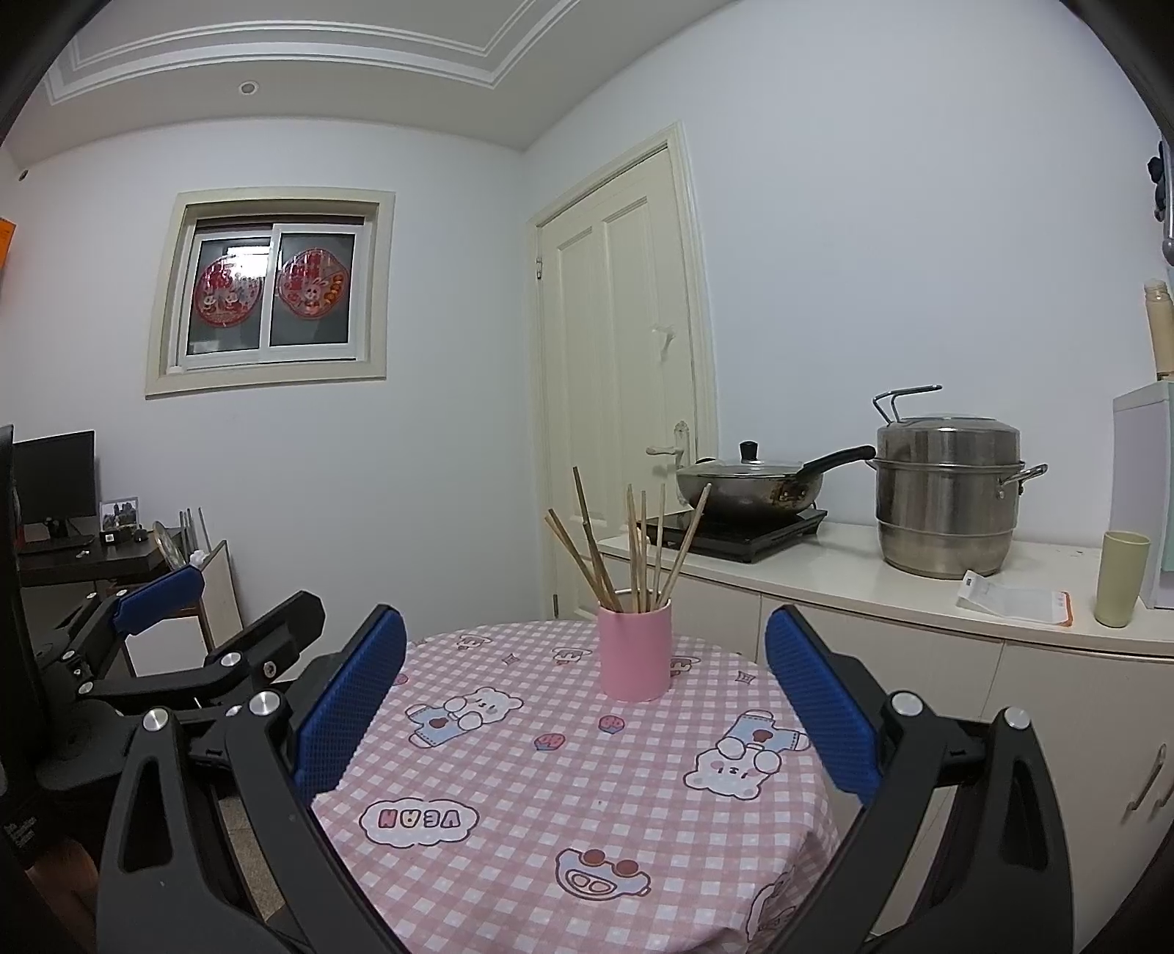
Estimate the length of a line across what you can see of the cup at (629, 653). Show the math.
Real size ≈ 7.8 cm
Opposite edges: (599, 655), (672, 651)
Size in the image = sqrt((672 - 599)^2 + (655 - 651)^2) = 73 px
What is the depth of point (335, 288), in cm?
156.9
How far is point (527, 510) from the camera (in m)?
2.04
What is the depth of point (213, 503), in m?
1.25
